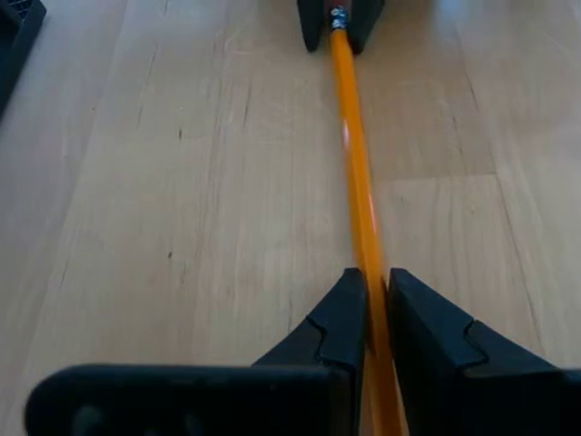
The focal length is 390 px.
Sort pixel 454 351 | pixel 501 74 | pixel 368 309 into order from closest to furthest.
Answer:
1. pixel 454 351
2. pixel 368 309
3. pixel 501 74

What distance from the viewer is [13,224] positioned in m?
0.127

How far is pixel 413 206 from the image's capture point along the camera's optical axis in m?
0.106

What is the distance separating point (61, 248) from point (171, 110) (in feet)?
0.174

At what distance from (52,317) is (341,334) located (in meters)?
0.086

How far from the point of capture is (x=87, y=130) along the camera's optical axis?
5.51 inches

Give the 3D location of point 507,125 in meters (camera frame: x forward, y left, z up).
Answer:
(0.113, -0.066, 0.028)

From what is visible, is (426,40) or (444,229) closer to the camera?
(444,229)

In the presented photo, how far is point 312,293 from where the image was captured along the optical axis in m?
0.100

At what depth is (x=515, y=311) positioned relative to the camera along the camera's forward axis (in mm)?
91

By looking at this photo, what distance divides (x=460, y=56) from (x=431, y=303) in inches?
3.58

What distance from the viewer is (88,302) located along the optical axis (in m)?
0.113

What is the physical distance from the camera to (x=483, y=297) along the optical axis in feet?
0.306

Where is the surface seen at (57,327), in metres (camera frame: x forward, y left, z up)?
(0.111, 0.062, -0.030)

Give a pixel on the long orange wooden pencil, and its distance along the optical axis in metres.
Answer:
[356,182], 0.108 metres

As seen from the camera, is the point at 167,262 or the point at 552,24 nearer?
the point at 167,262

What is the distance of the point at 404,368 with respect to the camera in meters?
0.078

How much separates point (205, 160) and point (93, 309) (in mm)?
51
